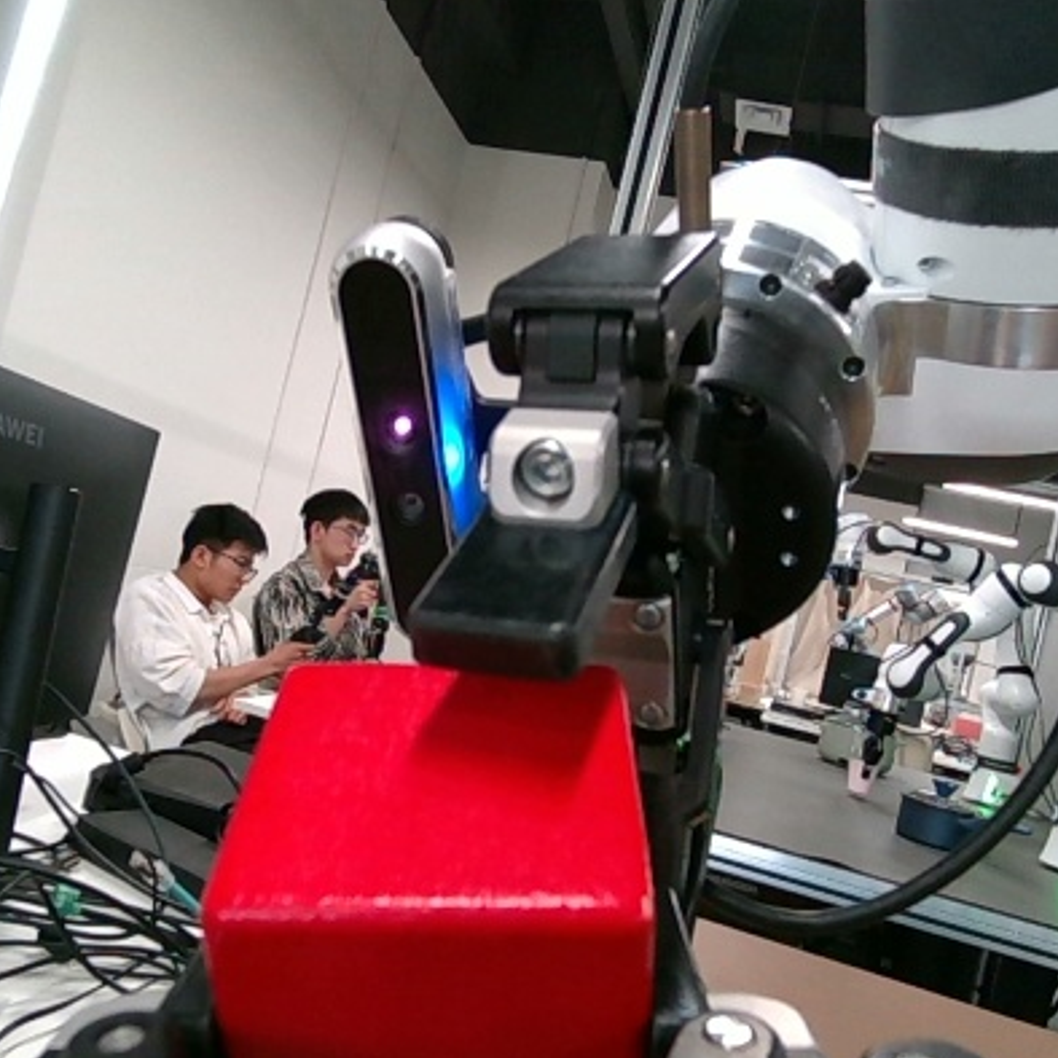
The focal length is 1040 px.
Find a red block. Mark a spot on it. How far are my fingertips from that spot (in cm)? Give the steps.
Where the fingertips would meet: at (450, 942), depth ≈ 16.4 cm
Red block: at (428, 943), depth ≈ 10.6 cm
Forward = object depth - fingertip depth = 10.6 - 16.4 = -5.8 cm
Right of the fingertips ≈ 0.1 cm
Down from the fingertips ≈ -2.2 cm
Total distance = √(forward² + right² + down²) = √((-5.8)² + 0.1² + (-2.2)²) = 6.2 cm
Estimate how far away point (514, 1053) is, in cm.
11.2
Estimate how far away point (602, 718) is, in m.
0.132
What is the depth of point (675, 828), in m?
0.220
